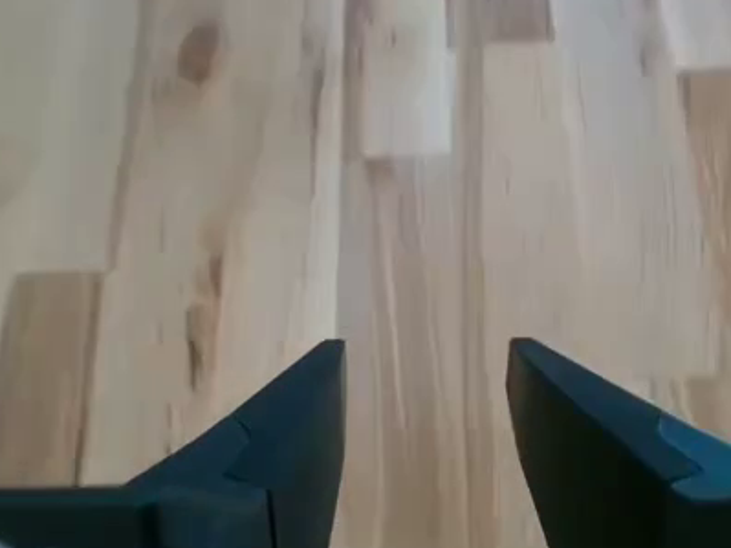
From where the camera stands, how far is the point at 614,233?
0.209 m

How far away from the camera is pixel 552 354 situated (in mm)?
98

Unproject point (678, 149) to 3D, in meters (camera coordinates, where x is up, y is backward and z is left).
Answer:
(0.046, -0.216, -0.116)

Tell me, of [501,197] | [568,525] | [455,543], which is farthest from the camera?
[501,197]

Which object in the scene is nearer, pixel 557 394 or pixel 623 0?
pixel 557 394

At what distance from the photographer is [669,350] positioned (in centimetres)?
19.4

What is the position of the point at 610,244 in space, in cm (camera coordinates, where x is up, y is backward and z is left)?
(1.0, -20.8, -8.7)

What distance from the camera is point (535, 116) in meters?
0.228

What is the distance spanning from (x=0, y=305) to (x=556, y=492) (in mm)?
225

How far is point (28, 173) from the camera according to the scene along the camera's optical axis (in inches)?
9.88

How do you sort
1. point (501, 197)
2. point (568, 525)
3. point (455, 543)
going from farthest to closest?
point (501, 197), point (455, 543), point (568, 525)

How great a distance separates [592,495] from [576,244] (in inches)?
5.84

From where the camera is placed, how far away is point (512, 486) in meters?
0.188

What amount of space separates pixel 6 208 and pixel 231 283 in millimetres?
107

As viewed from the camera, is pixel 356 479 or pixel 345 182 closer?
pixel 356 479

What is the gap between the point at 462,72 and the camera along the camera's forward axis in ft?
0.783

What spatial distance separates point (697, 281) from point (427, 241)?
3.67 inches

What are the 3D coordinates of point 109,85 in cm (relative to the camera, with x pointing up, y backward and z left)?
(8.3, -26.1, 11.3)

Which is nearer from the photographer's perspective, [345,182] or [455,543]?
[455,543]

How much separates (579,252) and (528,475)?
0.130 meters

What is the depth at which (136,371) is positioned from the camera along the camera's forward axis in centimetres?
21.6

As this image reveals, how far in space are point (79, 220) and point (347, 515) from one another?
15.5 centimetres

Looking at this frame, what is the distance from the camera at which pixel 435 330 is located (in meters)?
0.206
